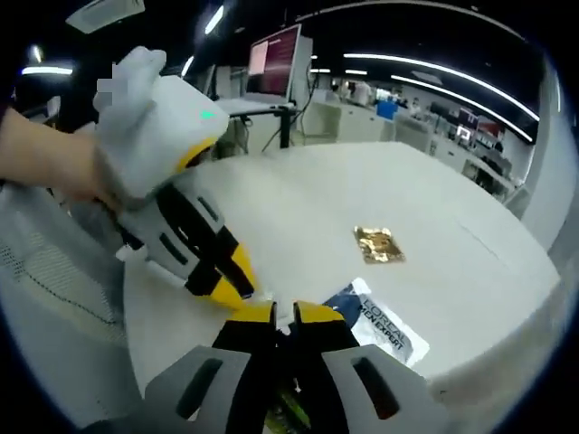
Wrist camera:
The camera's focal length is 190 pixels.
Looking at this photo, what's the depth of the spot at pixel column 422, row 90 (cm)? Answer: 281.7 cm.
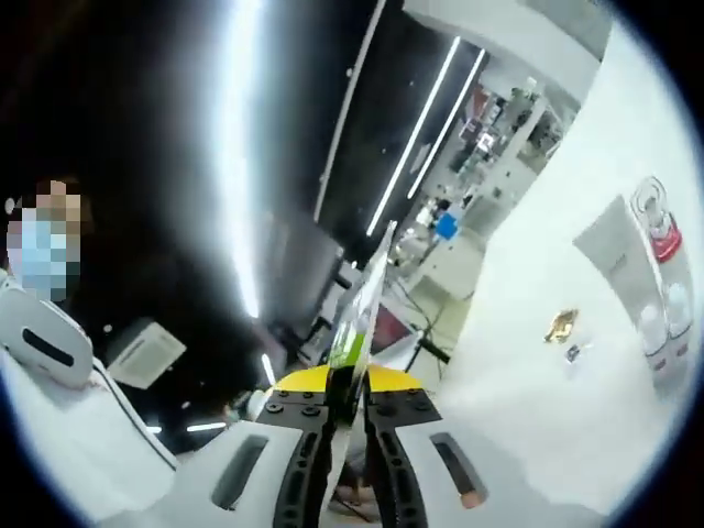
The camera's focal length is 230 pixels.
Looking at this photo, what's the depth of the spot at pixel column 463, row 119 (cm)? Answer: 393.6 cm.
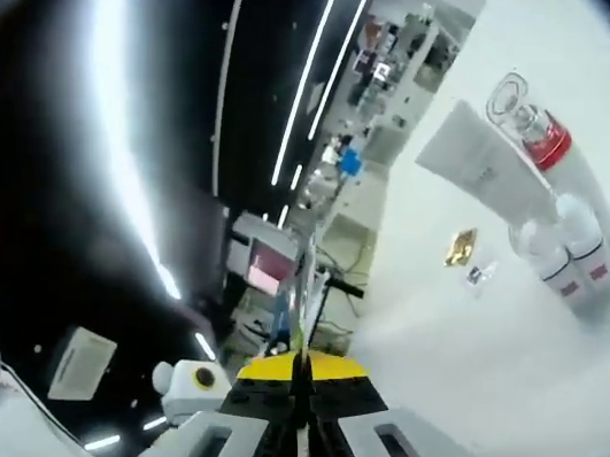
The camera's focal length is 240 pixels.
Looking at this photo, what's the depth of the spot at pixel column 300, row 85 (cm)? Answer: 412.0 cm.
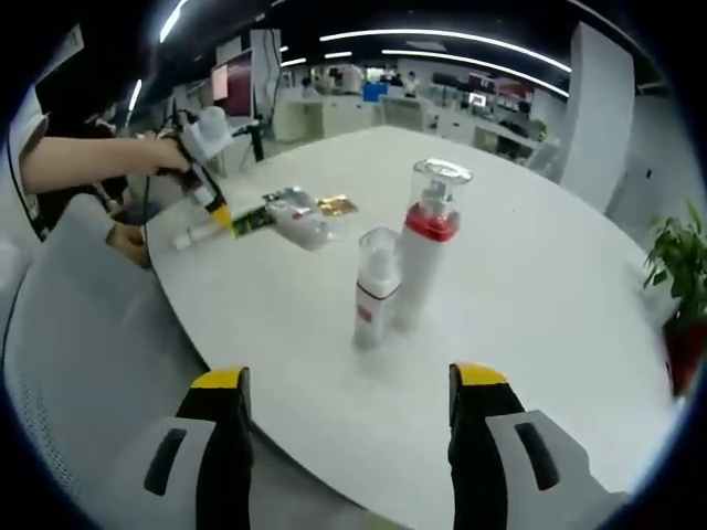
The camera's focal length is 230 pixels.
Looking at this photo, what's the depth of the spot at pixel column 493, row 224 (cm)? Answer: 39.9 cm.
